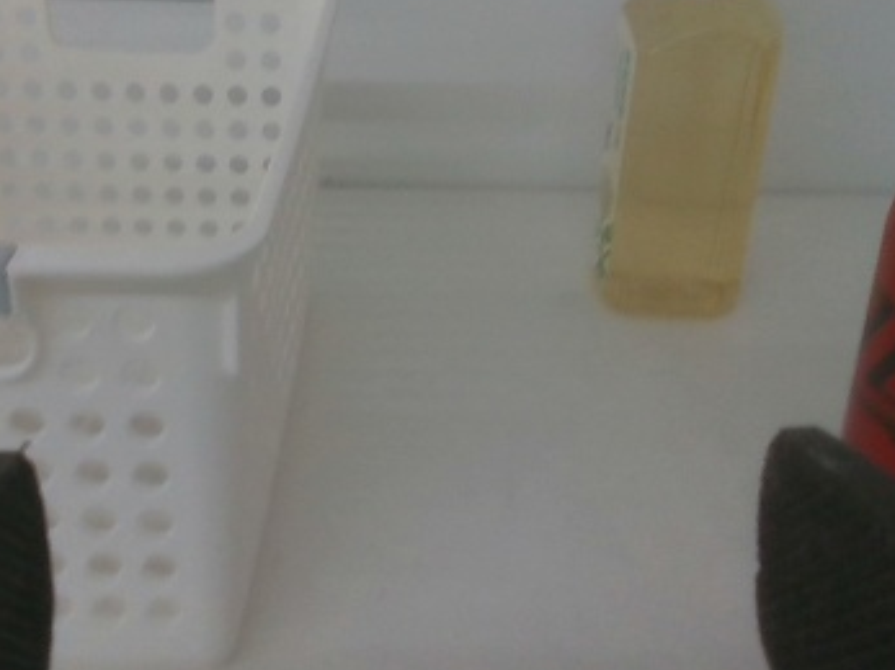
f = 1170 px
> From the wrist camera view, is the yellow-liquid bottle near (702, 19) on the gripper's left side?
no
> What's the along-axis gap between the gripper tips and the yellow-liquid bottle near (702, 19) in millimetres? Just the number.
347
